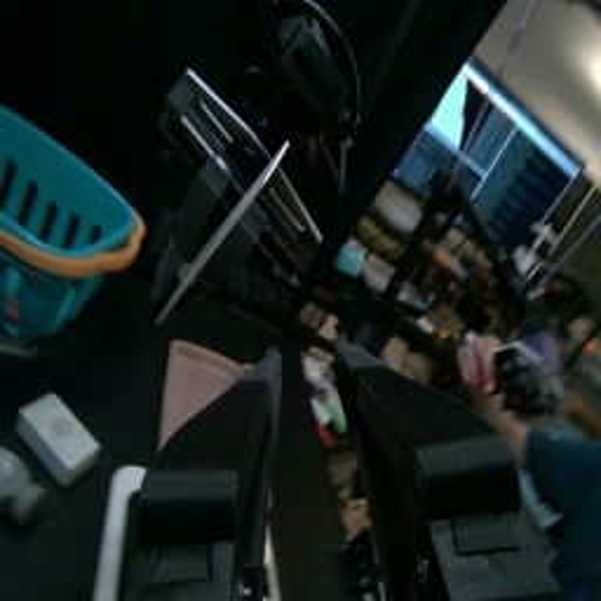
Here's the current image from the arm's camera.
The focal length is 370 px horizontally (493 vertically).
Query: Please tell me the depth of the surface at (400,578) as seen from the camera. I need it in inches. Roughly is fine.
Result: 4
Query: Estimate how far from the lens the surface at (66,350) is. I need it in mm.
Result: 461
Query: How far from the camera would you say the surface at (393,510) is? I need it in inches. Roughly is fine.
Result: 4
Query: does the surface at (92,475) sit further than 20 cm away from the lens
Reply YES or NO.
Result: YES
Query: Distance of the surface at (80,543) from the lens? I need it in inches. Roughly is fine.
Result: 13
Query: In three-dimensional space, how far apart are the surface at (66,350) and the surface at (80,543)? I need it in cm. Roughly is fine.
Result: 20
